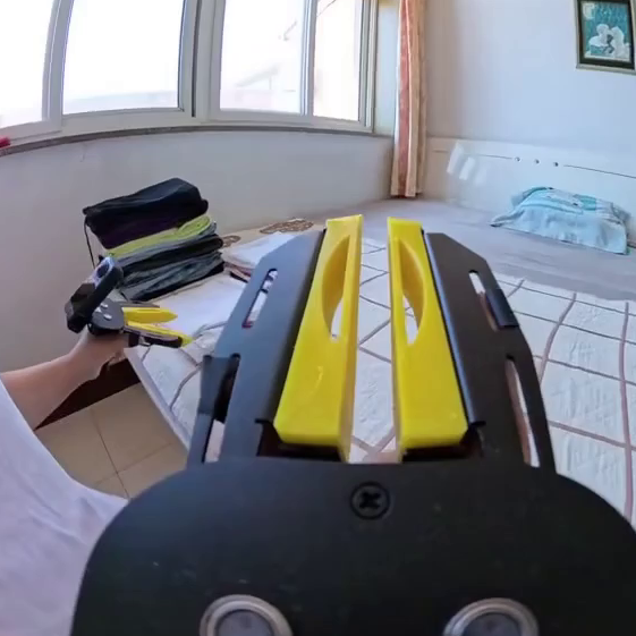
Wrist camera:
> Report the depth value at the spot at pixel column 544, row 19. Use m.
1.132 metres
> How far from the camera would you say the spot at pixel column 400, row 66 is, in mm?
1720 millimetres
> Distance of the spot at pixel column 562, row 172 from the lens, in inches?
60.1 inches
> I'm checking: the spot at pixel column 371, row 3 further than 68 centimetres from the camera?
Yes
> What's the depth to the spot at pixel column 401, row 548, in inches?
1.7 inches
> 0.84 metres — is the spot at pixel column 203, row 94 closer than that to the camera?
No
